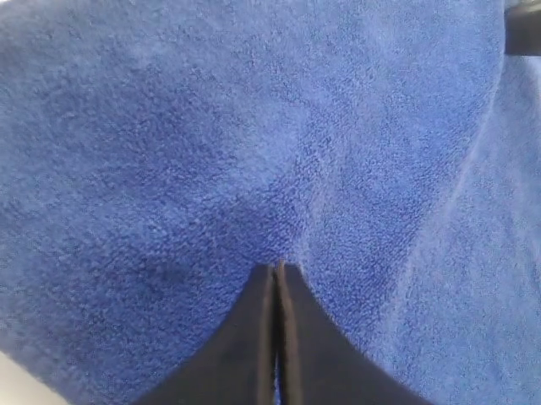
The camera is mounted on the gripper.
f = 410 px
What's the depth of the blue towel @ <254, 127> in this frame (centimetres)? 14.3
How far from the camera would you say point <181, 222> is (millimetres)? 123
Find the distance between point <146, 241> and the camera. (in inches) 4.6
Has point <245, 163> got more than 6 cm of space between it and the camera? yes
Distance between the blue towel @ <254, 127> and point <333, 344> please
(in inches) 3.3
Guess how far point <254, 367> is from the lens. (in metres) 0.069
